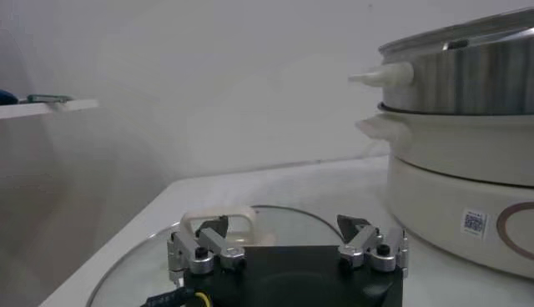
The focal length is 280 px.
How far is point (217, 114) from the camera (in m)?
0.63
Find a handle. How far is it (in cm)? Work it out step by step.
Location: (390, 75)
Opposite edges: (380, 66), (382, 87)
Size in pixels = √((382 − 380)² + (87 − 66)²) = 21 px
Physical size ≈ 2.2 cm
Depth = focal length × physical size ÷ size in pixels = 280 × 2.2 ÷ 21 = 29.3 cm
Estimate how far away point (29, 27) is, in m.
0.59
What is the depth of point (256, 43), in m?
0.59
